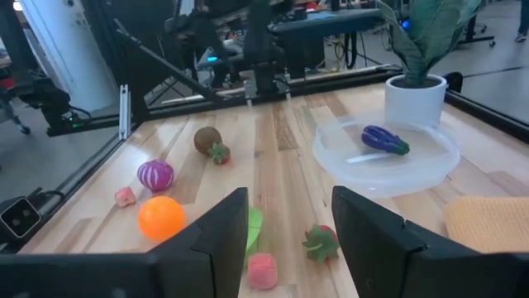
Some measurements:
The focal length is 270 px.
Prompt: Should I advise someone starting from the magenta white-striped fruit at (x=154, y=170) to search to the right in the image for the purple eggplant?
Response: Yes

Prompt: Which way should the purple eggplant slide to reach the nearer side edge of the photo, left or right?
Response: Right

